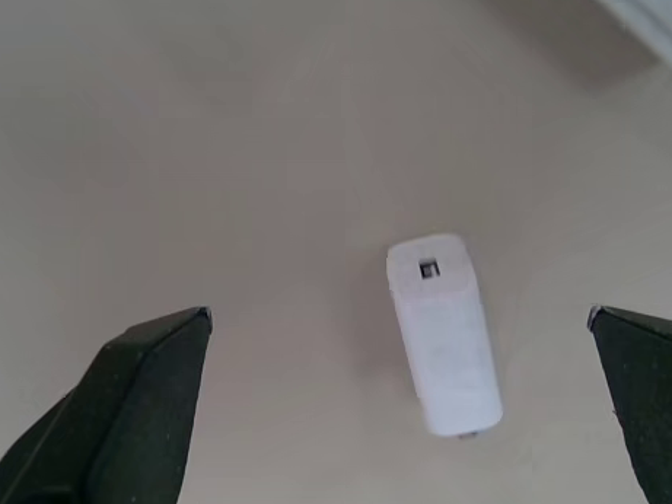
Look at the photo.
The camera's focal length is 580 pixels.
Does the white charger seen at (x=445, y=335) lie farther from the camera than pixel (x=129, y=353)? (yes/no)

Yes

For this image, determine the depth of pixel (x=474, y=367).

About 14.2 cm

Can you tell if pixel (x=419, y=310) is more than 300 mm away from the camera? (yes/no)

No

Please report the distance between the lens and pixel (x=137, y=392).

About 7.0 cm

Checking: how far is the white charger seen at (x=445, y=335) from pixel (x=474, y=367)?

About 1.2 cm

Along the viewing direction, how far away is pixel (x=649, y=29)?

About 10.6 cm

